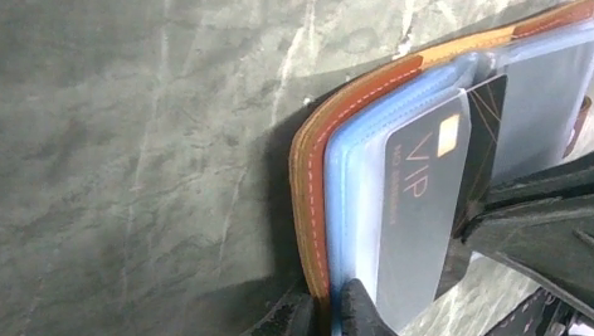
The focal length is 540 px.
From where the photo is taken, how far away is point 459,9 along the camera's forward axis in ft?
0.501

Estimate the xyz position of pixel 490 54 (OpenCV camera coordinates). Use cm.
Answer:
(5.7, -3.3, 15.8)

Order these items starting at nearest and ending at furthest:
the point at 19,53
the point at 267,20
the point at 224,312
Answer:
the point at 19,53, the point at 267,20, the point at 224,312

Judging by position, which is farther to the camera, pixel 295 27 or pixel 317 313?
pixel 317 313

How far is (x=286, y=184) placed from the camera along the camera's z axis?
0.427 ft

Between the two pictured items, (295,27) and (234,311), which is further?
(234,311)

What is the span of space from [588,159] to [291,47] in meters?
0.122

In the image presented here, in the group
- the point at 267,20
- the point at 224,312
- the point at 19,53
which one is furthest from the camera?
the point at 224,312

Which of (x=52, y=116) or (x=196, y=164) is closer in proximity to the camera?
(x=52, y=116)

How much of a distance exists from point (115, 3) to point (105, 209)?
0.035 m

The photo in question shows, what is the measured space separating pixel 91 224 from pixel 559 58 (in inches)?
6.25

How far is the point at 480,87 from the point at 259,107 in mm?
71

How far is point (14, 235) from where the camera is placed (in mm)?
89

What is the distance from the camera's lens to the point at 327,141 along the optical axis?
0.397 ft

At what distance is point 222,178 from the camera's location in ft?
0.377

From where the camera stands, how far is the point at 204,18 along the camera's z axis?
3.86 inches

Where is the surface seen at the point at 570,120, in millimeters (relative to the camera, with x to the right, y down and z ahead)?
(110, -19, 211)

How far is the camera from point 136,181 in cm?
10.1

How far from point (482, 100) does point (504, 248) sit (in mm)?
57

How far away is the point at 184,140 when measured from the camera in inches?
4.13

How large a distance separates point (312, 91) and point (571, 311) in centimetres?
41.4

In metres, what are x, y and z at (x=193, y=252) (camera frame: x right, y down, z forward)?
(-0.022, 0.018, 0.117)

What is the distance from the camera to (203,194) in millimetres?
113
